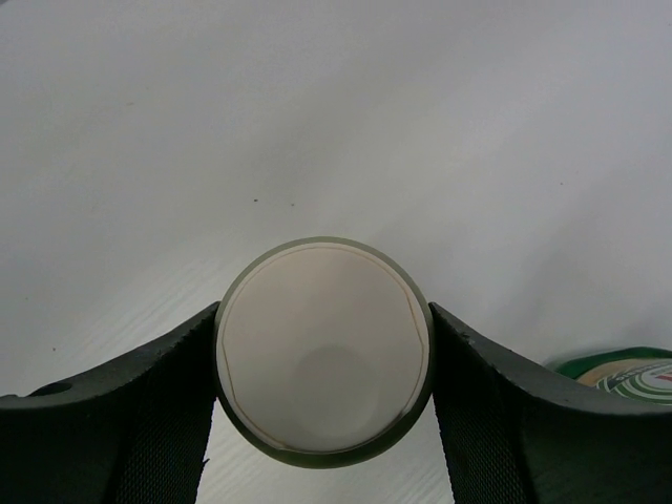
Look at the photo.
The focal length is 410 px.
The distance from the camera to the spot at (254, 145) is 264 mm.
Relative to the camera, the spot at (133, 121) sits at a depth of 270 mm.
Seen from the camera, the spot at (539, 171) lies at a depth of 257 mm.
From the viewpoint of this photo, the spot at (328, 324) is 97 mm away.
Given the spot at (249, 372) and the spot at (532, 486), the farther one from the lens is the spot at (249, 372).
